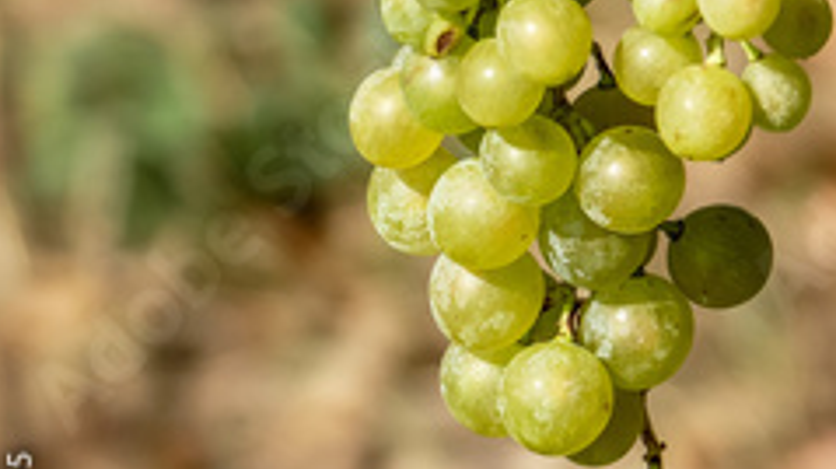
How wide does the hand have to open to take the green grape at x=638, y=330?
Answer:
I'd put it at 18 millimeters.
